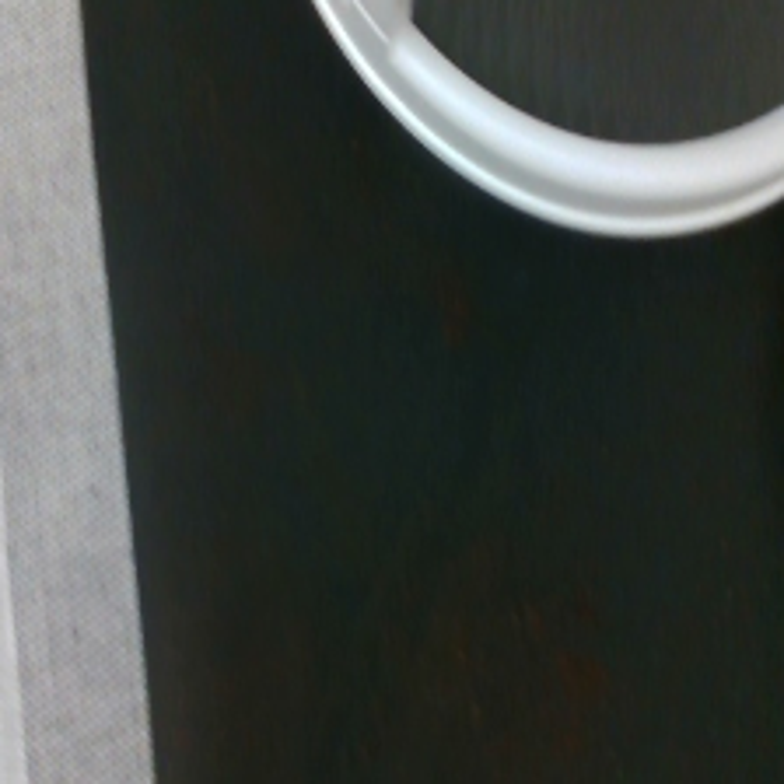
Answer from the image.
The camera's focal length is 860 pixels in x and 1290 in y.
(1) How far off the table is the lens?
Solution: 311 millimeters
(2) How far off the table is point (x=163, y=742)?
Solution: 0 millimeters
